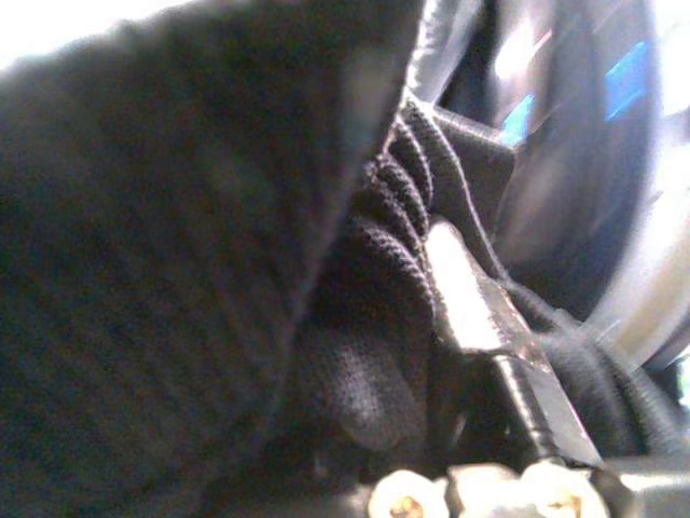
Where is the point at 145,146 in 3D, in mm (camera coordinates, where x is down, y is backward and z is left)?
(-17, -71, 33)

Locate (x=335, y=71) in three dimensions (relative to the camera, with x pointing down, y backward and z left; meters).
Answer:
(-0.028, -0.066, 0.001)

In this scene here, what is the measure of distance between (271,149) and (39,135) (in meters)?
0.037

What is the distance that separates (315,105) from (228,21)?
17 mm

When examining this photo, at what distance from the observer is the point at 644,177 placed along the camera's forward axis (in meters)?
0.206

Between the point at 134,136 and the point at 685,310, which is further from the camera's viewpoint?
the point at 685,310

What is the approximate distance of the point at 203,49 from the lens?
6.1 cm

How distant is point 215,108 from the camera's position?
2.59 inches

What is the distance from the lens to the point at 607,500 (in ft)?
0.216

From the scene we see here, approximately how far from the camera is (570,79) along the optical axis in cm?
23.3

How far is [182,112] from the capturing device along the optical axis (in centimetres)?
6.7

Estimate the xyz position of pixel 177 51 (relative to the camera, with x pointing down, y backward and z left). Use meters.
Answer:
(-0.027, -0.058, 0.023)

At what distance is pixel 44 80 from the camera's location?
0.057 metres

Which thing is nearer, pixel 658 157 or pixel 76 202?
pixel 76 202

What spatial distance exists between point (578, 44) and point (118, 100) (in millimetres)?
242

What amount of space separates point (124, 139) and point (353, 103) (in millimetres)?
39

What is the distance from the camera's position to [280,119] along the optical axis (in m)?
0.064

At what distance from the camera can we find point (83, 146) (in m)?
0.073

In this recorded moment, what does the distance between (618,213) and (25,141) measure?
9.26 inches

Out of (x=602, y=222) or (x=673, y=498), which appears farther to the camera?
(x=602, y=222)

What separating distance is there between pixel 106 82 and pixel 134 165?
1.3 cm
